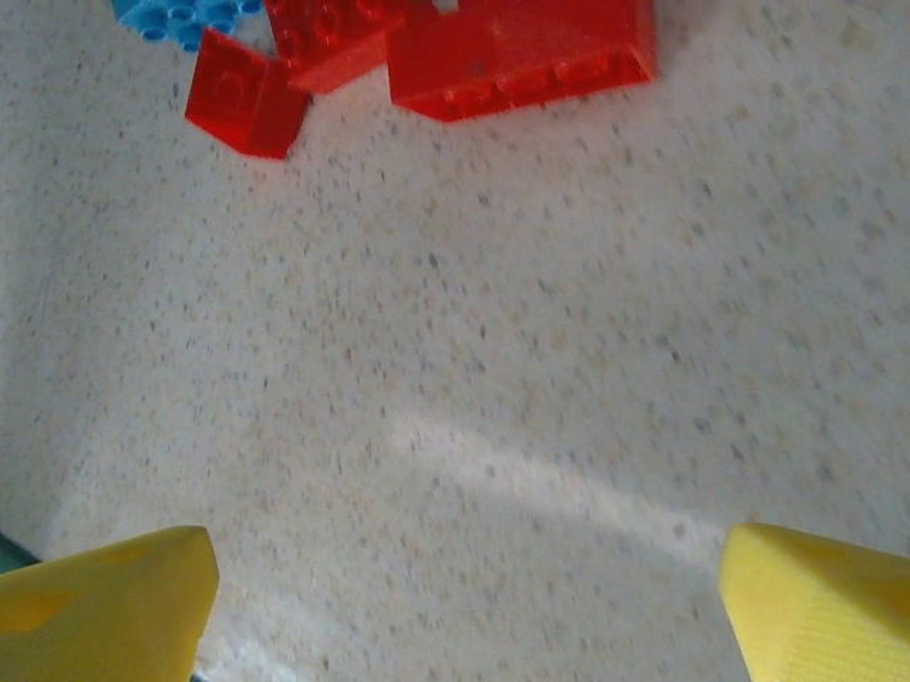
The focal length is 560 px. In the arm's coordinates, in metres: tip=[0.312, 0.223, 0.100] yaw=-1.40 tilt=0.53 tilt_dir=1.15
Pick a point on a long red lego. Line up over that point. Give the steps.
Long red lego: at (494, 56)
Where the gripper would land: (592, 413)
Offset right in the image: about -0.018 m
Offset up in the image: about 0.096 m
Image right, in the arm's axes = (cos(yaw), sin(yaw)) = (cos(-1.40), sin(-1.40)) = (0.170, -0.985)
Image up, in the arm's axes = (-sin(yaw), cos(yaw)) = (0.985, 0.170)
Move = offset right * image right + offset up * image up = -0.018 * (0.170, -0.985) + 0.096 * (0.985, 0.170) = (0.092, 0.034) m
Goal = tip + move = (0.312, 0.223) + (0.092, 0.034) = (0.404, 0.257) m
Distance to move = sqrt(0.092^2 + 0.034^2) = 0.098 m
Already lined up (within 0.02 m)? 0.098 >= 0.02, so no
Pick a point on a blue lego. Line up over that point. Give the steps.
Blue lego: at (181, 27)
Where the gripper would land: (592, 413)
Offset right in the image: about -0.146 m
Offset up in the image: about 0.131 m
Image right, in the arm's axes = (cos(yaw), sin(yaw)) = (cos(-1.40), sin(-1.40)) = (0.170, -0.985)
Image up, in the arm's axes = (-sin(yaw), cos(yaw)) = (0.985, 0.170)
Move = offset right * image right + offset up * image up = -0.146 * (0.170, -0.985) + 0.131 * (0.985, 0.170) = (0.104, 0.166) m
Goal = tip + move = (0.312, 0.223) + (0.104, 0.166) = (0.416, 0.389) m
Distance to move = sqrt(0.104^2 + 0.166^2) = 0.196 m
Already lined up (within 0.02 m)? 0.196 >= 0.02, so no
